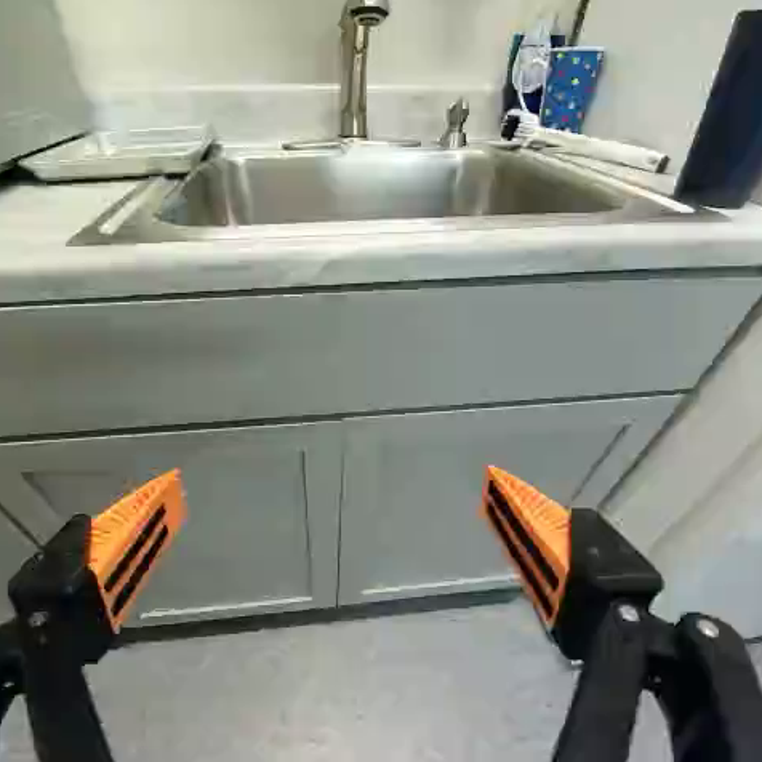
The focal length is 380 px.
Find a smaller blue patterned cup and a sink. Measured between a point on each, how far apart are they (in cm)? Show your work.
Smaller blue patterned cup: at (572, 88), depth ≈ 62.6 cm
Sink: at (396, 184), depth ≈ 71.4 cm
Offset across the image ≈ 30.6 cm
Depth offset = 71.4 − 62.6 = 8.8 cm
Total distance = √(offset across the image² + depth offset²) = √(30.6² + 8.8²) = 31.8 cm
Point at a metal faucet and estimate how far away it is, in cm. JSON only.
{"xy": [356, 76], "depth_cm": 63.5}
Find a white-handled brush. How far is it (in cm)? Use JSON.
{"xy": [599, 149], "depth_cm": 59.4}
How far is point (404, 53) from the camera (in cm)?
71.8
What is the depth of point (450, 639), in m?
0.836
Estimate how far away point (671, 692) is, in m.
0.102
